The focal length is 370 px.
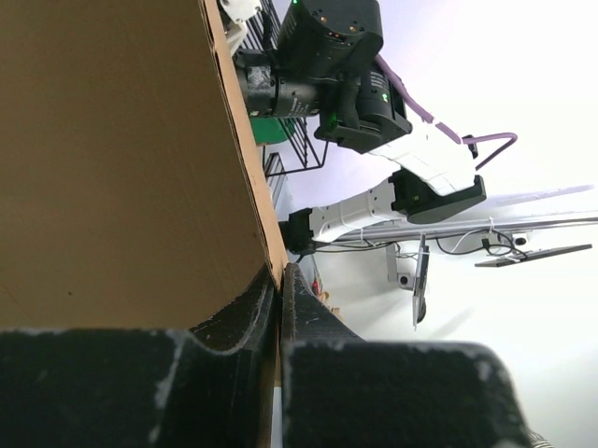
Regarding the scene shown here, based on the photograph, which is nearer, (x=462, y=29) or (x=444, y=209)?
(x=444, y=209)

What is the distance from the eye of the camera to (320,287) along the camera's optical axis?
1286 mm

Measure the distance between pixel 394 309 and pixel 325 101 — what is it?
4.106ft

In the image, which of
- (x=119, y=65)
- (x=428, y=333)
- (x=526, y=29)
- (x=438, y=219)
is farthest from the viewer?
(x=428, y=333)

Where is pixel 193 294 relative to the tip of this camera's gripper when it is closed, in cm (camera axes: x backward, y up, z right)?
(-1.7, -1.3, -4.1)

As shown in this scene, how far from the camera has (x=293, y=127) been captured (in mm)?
631

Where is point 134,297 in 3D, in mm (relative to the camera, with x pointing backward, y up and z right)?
(-170, -33, -76)

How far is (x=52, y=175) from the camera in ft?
0.504

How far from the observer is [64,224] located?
0.161 m

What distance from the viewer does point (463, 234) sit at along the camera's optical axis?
0.999 m

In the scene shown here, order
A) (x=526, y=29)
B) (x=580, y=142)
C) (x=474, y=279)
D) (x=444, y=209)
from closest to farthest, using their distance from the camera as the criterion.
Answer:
(x=444, y=209) → (x=526, y=29) → (x=580, y=142) → (x=474, y=279)

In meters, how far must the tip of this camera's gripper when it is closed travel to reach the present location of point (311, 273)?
1.078

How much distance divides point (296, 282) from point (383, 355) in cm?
8.5

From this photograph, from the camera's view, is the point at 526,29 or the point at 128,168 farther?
the point at 526,29

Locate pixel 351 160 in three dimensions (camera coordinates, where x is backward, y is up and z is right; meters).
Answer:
(-0.981, 0.178, 0.145)

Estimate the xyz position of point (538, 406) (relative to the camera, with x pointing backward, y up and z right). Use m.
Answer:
(-1.436, -0.716, 0.957)

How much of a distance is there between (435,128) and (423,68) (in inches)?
17.94

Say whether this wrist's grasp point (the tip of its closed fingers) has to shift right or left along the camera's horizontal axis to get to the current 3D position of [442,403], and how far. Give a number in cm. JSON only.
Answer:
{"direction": "right", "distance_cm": 1.8}

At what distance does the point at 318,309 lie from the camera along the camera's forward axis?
9.4cm

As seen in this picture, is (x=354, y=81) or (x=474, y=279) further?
(x=474, y=279)

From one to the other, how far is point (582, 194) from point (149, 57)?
108.7 centimetres

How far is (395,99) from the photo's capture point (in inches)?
13.76

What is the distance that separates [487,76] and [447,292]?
68.5 centimetres

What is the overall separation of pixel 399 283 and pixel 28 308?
1091mm

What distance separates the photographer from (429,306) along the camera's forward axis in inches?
48.68

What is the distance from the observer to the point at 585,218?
0.925 meters

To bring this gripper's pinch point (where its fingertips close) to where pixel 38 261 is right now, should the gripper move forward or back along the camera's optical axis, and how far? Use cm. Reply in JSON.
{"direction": "forward", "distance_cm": 1.9}
